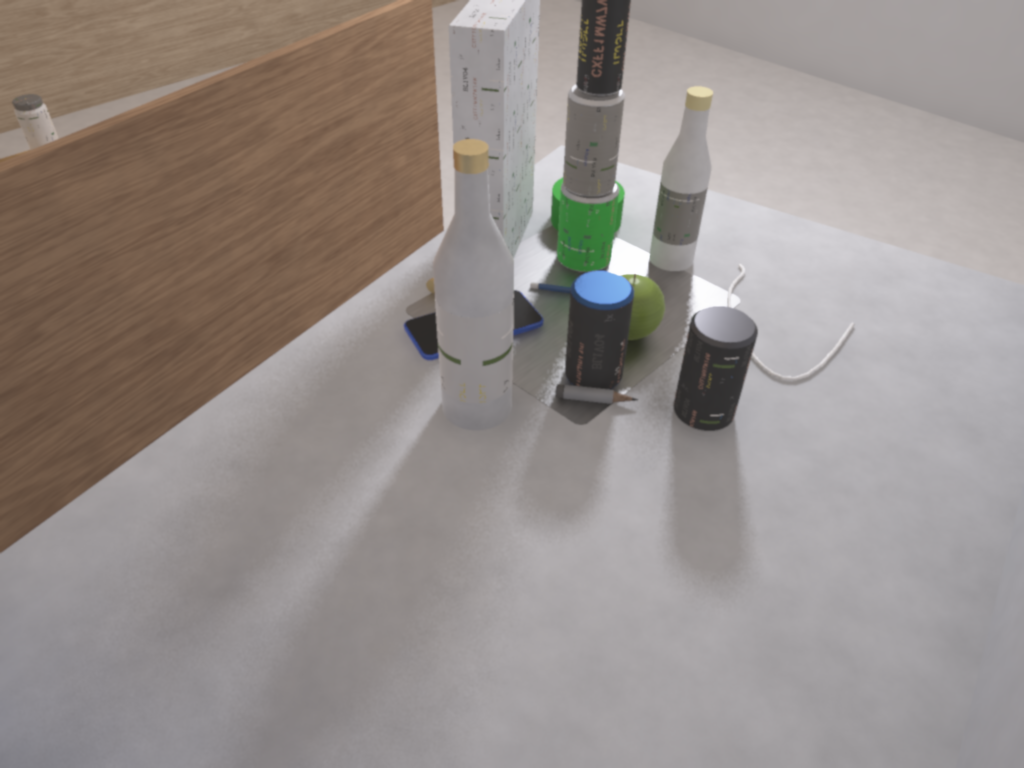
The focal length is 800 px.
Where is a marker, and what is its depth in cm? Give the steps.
Location: (590, 394)
Opposite edges: (556, 390), (637, 399)
Apparent size = sqrt((637 - 556)^2 + (399 - 390)^2) = 81 px
Actual size: about 8.8 cm
Distance = focal length * actual size / apparent size = 800 * 8.8 / 81 = 86.9 cm
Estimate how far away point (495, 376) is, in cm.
79.8
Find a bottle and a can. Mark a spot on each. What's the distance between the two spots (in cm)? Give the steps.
Bottle: at (474, 301), depth: about 72.8 cm
Can: at (592, 143), depth: about 93.4 cm
Difference in the image plane: about 24.4 cm
Depth difference = 93.4 - 72.8 = 20.6 cm
Straight-line distance = sqrt(difference in the image plane^2 + depth difference^2) = sqrt(24.4^2 + 20.6^2) = 31.9 cm
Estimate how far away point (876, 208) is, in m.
2.578
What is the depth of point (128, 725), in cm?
60.7
